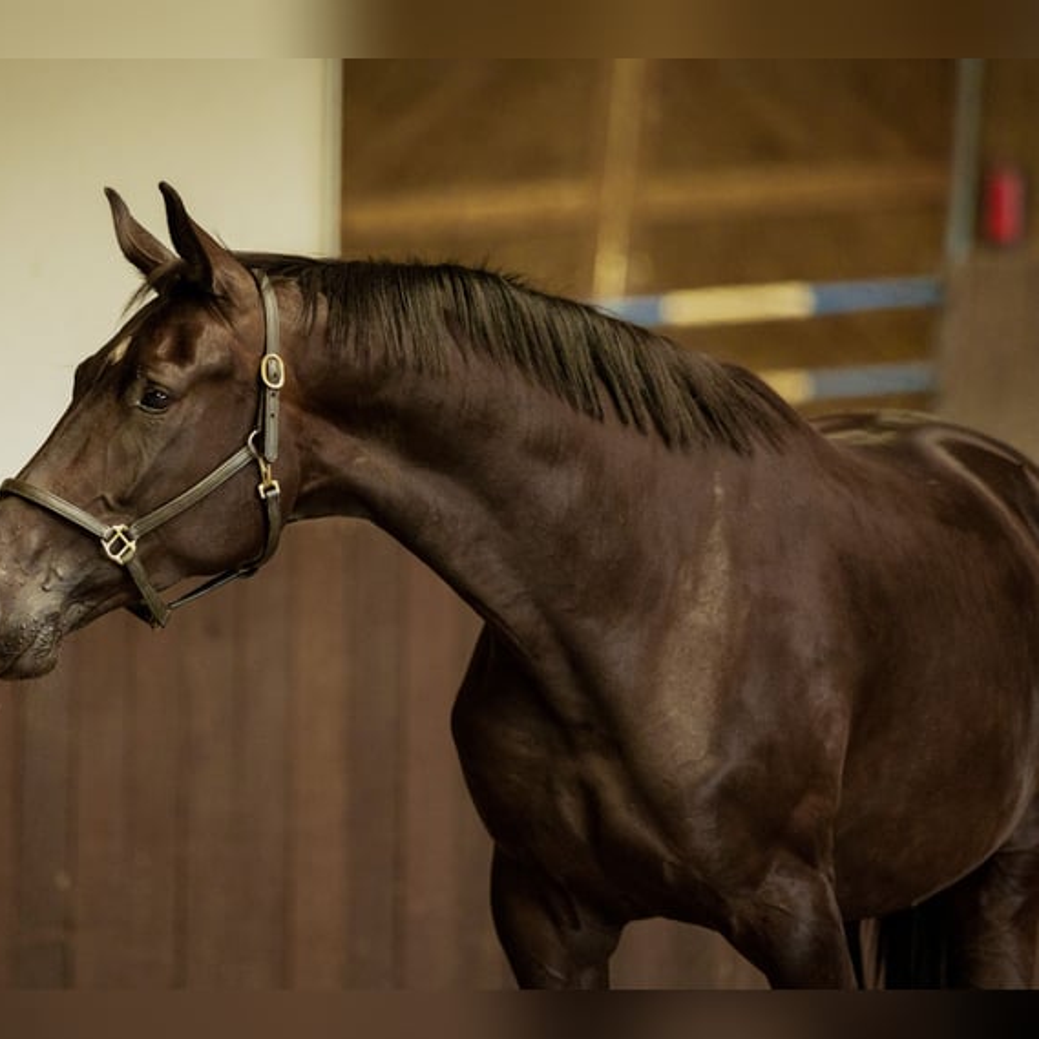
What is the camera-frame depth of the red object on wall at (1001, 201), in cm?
1614.4
